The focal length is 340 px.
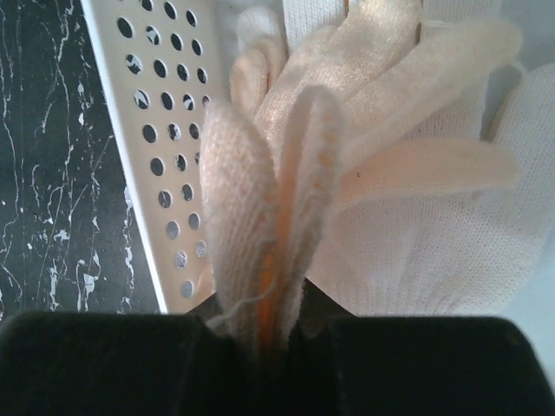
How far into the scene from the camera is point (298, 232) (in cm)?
8.1

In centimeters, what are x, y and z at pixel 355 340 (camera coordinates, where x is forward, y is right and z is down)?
(3.2, 0.7, 1.2)

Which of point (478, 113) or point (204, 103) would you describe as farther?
point (204, 103)

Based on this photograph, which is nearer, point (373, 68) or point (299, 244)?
point (299, 244)

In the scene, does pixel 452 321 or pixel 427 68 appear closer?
pixel 452 321

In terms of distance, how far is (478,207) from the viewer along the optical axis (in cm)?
15.3

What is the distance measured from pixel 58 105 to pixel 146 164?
0.580 feet

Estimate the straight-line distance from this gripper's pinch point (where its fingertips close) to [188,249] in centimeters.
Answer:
4.5

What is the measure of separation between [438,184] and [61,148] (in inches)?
11.10

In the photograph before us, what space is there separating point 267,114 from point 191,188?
53mm

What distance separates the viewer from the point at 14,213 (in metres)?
0.32

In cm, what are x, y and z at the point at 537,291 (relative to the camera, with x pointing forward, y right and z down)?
(16.5, 12.7, 3.9)

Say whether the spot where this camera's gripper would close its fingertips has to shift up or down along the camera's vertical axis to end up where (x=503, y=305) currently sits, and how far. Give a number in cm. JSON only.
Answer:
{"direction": "down", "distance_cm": 2.3}

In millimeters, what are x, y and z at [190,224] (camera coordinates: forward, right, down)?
(169, -44, 7)

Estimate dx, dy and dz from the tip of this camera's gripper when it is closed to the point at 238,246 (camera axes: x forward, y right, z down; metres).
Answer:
(-0.068, -0.007, -0.011)

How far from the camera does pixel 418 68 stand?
13.8 cm

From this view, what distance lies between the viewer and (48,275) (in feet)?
1.07

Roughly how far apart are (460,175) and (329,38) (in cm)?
8.6

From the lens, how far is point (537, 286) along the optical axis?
0.17m

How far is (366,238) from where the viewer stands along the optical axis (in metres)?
0.17

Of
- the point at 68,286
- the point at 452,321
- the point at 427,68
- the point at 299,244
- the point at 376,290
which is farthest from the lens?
the point at 68,286

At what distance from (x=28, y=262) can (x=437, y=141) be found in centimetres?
37.7

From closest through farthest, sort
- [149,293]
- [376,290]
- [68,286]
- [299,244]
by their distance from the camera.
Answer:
[299,244] → [376,290] → [149,293] → [68,286]

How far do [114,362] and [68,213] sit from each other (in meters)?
0.31

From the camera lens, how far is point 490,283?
155 mm

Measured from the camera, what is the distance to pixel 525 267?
0.483ft

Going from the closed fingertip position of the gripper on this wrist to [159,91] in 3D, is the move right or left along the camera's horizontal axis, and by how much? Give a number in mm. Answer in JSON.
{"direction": "left", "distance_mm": 53}
